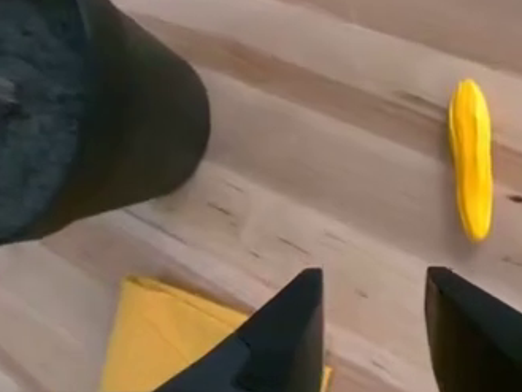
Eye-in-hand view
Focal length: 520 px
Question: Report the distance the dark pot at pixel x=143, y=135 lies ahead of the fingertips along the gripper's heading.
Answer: That'd be 11 centimetres.

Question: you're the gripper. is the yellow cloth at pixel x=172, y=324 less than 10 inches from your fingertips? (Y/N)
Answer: Y

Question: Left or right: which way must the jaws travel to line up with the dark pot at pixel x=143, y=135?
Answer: Left!

